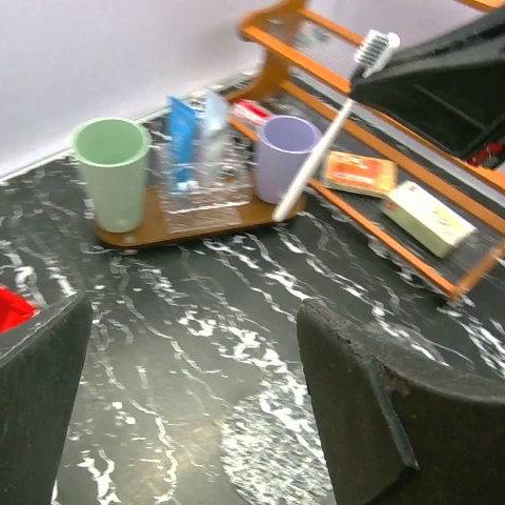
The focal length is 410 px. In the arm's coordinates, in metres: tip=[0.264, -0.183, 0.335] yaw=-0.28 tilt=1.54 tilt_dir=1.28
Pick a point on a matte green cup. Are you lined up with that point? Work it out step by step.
Matte green cup: pixel (112, 146)
Going straight down, the gripper lands at: (170, 478)
Error right in the picture ≈ -0.089 m
Error up in the picture ≈ 0.342 m
Picture right, in the arm's axes = (cos(yaw), sin(yaw)) = (cos(-0.28), sin(-0.28)) = (0.961, -0.276)
Picture up, in the arm's axes = (-sin(yaw), cos(yaw)) = (0.276, 0.961)
Move = error right · picture right + error up · picture up = -0.089 · (0.961, -0.276) + 0.342 · (0.276, 0.961) = (0.009, 0.353) m
New position = tip + move = (0.264, -0.183) + (0.009, 0.353) = (0.273, 0.170) m
Length of the move = √(0.009² + 0.353²) = 0.353 m
Lined up (within 0.02 m)? 0.353 ≥ 0.02, so no
